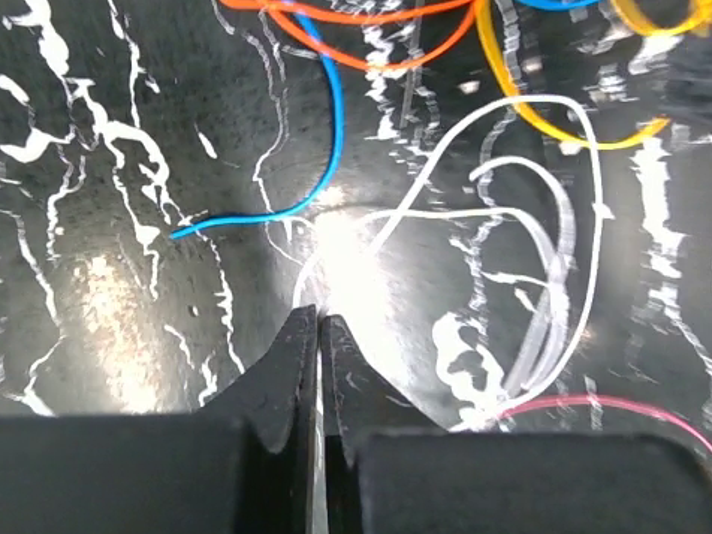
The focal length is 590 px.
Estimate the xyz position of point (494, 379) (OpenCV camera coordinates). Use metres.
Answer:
(0.057, 0.046, 0.246)

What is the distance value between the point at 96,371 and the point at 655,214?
0.23 metres

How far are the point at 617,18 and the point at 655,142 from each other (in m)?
0.05

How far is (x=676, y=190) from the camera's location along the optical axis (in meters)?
0.25

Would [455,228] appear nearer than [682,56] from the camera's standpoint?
No

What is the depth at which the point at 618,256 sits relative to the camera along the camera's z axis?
24.9 centimetres

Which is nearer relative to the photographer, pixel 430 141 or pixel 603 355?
pixel 430 141

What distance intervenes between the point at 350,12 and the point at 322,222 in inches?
3.08

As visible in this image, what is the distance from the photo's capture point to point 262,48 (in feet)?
0.68

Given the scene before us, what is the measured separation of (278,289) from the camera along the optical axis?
0.22 metres

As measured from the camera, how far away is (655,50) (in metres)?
0.24

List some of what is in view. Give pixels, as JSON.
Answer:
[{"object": "thin whitish looped wire", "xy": [554, 262]}]

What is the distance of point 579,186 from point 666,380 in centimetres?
9.7

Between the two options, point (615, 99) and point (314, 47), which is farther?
point (615, 99)

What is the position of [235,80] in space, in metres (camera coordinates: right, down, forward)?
(-0.044, -0.068, 0.208)

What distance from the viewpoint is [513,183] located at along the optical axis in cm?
23.5

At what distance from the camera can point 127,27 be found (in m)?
0.20

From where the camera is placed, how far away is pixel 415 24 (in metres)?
0.22
